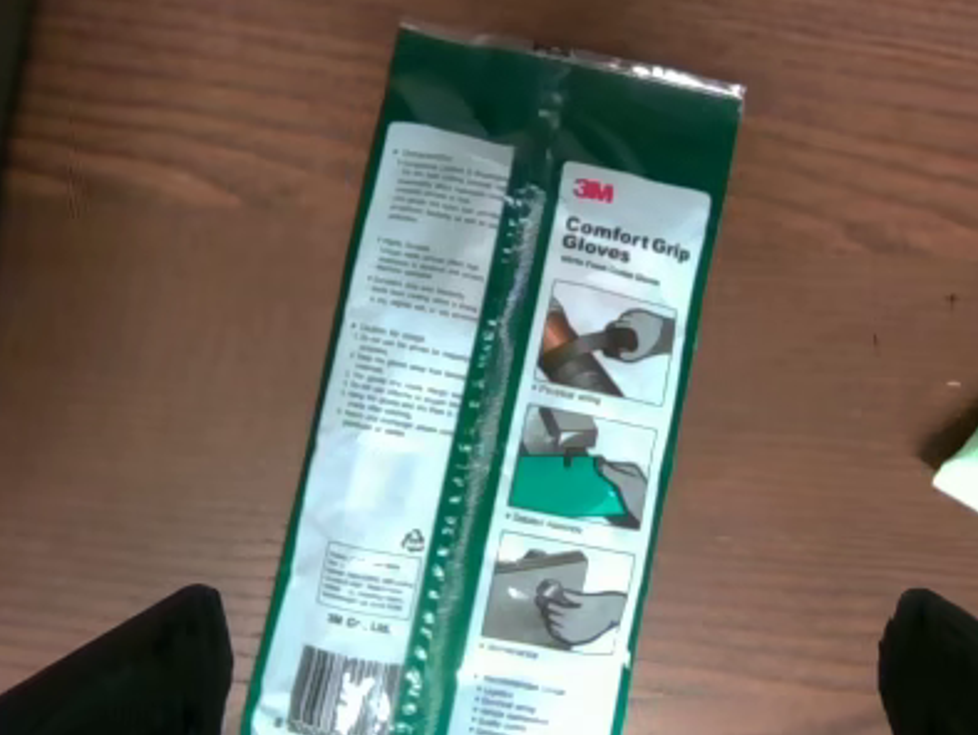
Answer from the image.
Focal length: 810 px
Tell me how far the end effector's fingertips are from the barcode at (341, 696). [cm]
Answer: That's about 21.4 cm.
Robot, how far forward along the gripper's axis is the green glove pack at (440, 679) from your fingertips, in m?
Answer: Approx. 0.132 m.
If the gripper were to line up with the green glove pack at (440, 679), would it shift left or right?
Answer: Left, judging by the image.
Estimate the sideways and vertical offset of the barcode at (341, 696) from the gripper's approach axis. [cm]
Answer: It's 7.2 cm left and 15.8 cm down.
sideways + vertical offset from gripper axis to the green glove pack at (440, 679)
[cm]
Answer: Move 3.8 cm left and 15.6 cm down.
